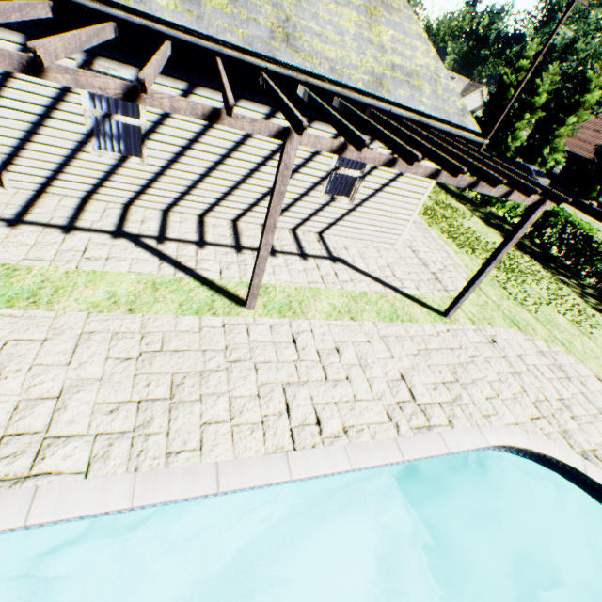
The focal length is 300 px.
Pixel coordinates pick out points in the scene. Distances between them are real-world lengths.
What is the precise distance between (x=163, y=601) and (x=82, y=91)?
27.3 ft

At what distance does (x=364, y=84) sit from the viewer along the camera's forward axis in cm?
613

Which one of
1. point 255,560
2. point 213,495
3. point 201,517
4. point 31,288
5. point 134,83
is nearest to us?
point 213,495

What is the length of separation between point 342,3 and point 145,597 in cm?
1103

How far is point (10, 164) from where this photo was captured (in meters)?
5.81

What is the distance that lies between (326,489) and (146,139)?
7185 mm

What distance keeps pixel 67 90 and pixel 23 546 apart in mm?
6741

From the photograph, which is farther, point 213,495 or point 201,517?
point 201,517

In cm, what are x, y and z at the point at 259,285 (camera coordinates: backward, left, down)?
(-515, 72, -27)

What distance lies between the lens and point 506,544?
649 centimetres

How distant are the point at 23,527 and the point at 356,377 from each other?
429 cm

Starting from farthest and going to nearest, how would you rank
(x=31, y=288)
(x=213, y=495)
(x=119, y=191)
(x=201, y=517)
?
(x=119, y=191)
(x=31, y=288)
(x=201, y=517)
(x=213, y=495)

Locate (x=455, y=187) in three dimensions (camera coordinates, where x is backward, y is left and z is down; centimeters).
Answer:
(-1769, -909, -666)

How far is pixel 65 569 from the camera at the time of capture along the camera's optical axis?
4277mm

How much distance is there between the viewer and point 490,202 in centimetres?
1575

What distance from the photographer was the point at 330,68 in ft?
19.2

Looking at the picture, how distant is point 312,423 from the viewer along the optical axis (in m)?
4.21

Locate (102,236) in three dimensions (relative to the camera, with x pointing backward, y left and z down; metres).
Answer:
(-5.82, 3.83, -1.25)

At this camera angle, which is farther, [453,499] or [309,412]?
[453,499]

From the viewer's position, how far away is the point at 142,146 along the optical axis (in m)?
6.14

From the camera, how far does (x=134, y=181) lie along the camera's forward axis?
21.4 feet

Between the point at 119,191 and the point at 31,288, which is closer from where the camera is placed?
the point at 31,288

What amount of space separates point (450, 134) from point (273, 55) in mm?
4316
